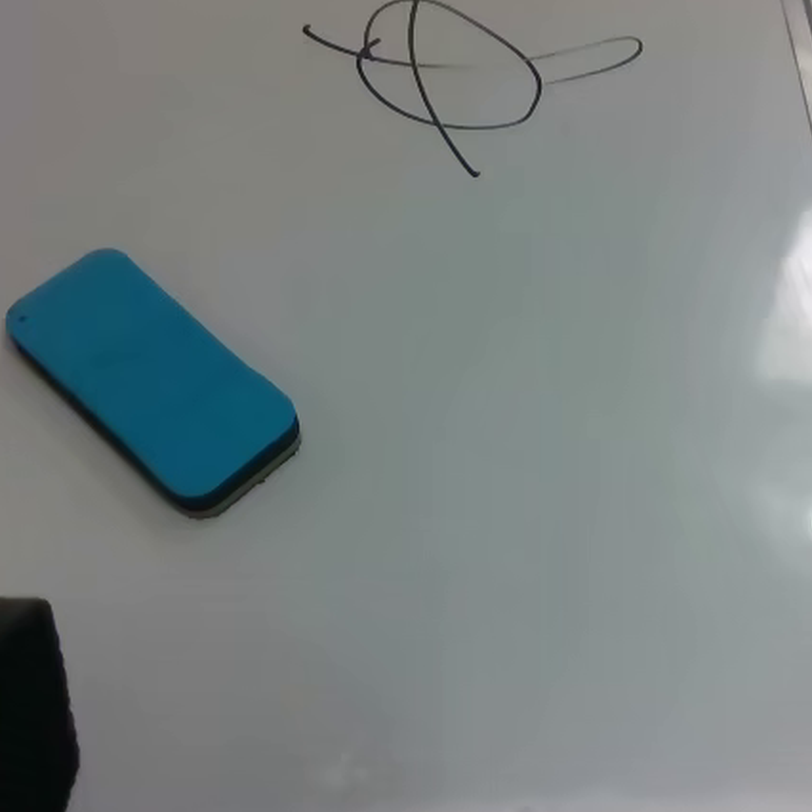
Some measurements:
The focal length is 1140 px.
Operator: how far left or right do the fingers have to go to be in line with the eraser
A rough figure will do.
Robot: left 5 in
